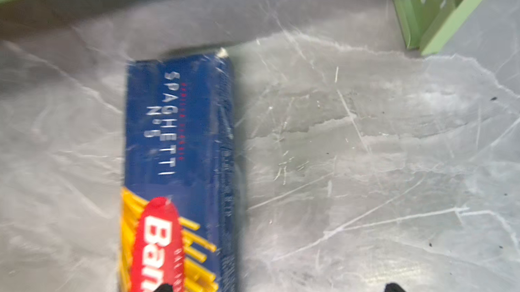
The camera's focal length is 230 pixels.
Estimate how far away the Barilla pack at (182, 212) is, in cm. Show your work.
Actual size: about 7.0 cm
Endpoints: (122, 212), (232, 212)
Size in the image = 232 - 122 = 110 px
Distance from the camera = focal length * actual size / size in the image = 230 * 7.0 / 110 = 14.6 cm
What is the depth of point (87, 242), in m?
0.19
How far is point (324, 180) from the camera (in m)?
0.17
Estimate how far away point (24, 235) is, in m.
0.19
